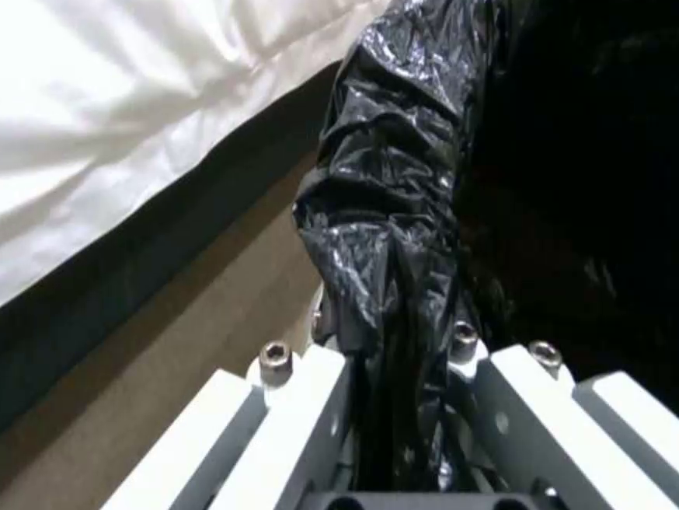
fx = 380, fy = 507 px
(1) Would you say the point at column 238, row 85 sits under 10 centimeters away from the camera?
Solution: no
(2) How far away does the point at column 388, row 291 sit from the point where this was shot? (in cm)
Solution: approx. 9.4 centimeters
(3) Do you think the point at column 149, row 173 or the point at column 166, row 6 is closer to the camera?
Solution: the point at column 166, row 6
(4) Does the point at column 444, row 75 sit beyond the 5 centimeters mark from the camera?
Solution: yes
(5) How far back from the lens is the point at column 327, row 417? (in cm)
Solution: approx. 7.7 centimeters
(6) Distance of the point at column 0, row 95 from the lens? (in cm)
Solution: approx. 18.0 centimeters
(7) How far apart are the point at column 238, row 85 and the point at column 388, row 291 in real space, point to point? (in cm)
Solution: approx. 26.2 centimeters
